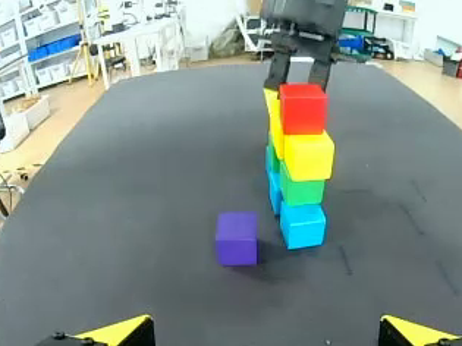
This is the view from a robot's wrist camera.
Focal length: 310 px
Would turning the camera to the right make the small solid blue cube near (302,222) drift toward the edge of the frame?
No
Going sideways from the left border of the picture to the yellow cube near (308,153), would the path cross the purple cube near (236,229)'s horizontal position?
Yes
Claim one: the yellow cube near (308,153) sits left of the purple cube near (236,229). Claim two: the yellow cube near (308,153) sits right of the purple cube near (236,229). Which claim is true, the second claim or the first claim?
The second claim
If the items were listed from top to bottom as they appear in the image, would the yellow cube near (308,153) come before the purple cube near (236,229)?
Yes
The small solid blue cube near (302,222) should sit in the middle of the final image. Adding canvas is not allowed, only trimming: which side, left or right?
Left
